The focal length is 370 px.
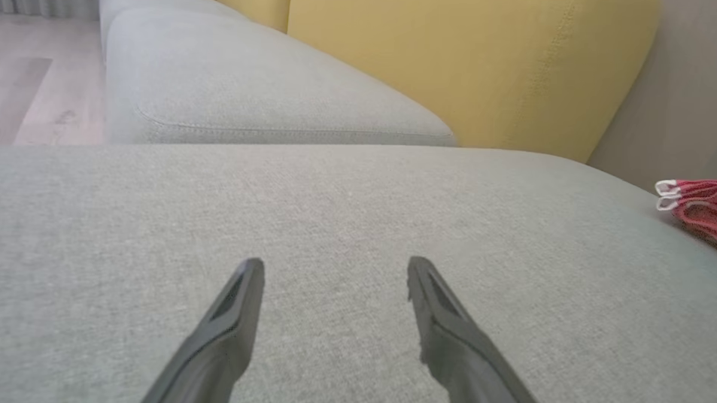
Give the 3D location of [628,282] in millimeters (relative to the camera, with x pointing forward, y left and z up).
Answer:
(236, -171, -51)

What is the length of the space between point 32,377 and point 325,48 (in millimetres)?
1245

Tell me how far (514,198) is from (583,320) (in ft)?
0.475

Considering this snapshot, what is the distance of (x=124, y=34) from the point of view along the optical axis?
2.775ft

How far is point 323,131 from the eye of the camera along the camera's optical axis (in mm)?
535

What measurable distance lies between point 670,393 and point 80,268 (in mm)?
261

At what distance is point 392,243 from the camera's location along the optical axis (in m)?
0.205

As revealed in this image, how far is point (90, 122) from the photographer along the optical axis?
1151mm

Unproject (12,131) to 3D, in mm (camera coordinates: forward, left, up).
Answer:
(988, 994, 206)

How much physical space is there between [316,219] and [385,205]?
0.181 feet

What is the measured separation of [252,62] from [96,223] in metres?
0.562

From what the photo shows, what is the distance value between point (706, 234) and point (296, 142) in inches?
18.22

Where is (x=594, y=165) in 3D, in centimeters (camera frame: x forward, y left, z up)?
(85.8, -52.5, 8.0)

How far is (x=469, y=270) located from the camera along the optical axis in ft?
0.657

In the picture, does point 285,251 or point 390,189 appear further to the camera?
point 390,189

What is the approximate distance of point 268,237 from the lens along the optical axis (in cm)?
18.3

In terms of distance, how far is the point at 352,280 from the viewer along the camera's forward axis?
0.170 meters

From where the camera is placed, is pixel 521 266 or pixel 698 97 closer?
pixel 521 266

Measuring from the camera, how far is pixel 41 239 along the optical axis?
146mm

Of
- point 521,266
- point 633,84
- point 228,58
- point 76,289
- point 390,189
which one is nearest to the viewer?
point 76,289

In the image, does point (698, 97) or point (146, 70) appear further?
point (698, 97)

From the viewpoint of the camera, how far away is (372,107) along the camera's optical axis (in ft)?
2.065

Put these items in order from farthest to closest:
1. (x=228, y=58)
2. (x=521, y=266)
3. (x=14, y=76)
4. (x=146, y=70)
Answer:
(x=14, y=76), (x=228, y=58), (x=146, y=70), (x=521, y=266)
